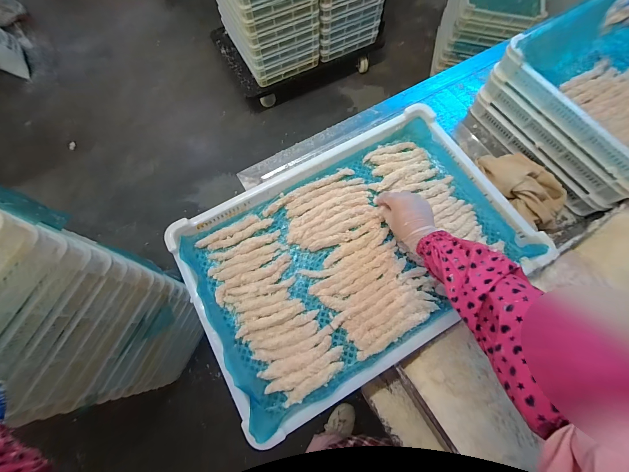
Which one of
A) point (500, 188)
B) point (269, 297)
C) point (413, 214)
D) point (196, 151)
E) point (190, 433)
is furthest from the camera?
point (196, 151)

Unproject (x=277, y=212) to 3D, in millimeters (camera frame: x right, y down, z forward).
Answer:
(-75, -48, 564)

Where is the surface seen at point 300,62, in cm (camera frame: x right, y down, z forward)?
(-8.4, -103.7, 165.3)

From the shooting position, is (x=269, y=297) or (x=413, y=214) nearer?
(x=413, y=214)

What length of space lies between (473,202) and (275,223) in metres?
0.408

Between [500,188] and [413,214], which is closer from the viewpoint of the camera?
[413,214]

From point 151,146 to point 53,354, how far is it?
1459mm

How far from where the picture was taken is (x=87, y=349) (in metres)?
0.684

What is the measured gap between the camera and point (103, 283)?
65.9cm

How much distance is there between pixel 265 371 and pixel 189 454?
1080 millimetres

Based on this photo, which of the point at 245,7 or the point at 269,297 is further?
the point at 245,7

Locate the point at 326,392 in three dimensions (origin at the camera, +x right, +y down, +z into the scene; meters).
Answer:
(0.018, 0.252, 0.444)

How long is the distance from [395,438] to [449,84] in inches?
34.92

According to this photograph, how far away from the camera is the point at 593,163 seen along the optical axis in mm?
556

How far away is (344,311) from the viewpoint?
1.596 feet

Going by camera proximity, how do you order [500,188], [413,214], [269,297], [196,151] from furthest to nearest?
1. [196,151]
2. [500,188]
3. [269,297]
4. [413,214]

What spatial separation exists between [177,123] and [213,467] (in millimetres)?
1866

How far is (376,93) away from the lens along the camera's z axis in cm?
191.6

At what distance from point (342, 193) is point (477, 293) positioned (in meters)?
0.320

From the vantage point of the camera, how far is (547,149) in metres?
0.622

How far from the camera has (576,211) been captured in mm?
636

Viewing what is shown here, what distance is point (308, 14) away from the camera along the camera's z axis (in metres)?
1.421

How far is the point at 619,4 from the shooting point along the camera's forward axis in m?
0.534
